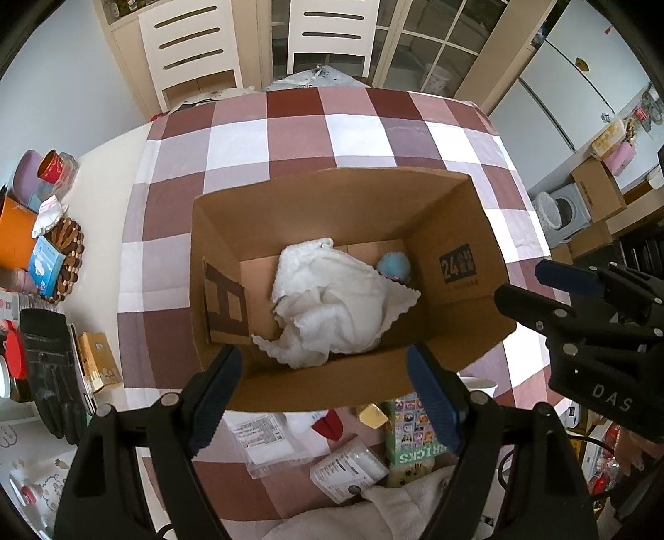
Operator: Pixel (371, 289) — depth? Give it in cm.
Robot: 28.6 centimeters or so.
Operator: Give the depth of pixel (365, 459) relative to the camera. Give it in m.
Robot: About 0.249 meters.
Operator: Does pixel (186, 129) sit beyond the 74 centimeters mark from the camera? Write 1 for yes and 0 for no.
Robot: 0
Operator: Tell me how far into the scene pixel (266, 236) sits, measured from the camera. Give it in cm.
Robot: Somewhere near 25.9 centimeters.
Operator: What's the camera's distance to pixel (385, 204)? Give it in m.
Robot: The camera is 0.233 meters from pixel (385, 204).
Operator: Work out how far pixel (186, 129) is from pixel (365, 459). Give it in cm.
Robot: Just about 60.4 centimeters.
